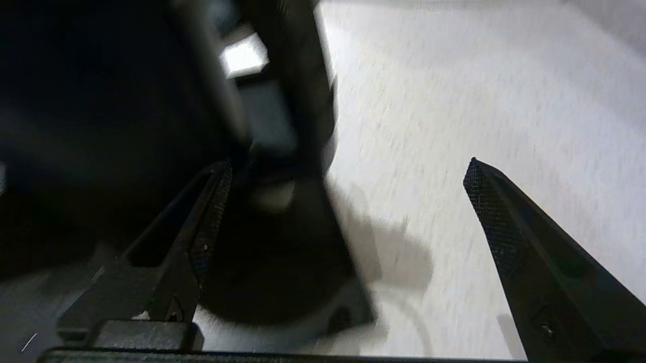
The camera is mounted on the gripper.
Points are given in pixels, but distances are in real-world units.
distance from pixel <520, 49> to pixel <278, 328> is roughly 14.2 inches
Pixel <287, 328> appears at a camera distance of 7.5 inches.
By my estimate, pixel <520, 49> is 13.6 inches from the camera.
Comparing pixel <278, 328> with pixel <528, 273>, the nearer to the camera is pixel <528, 273>.
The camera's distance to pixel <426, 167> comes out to 10.3 inches.
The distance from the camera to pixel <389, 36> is 14.0 inches.
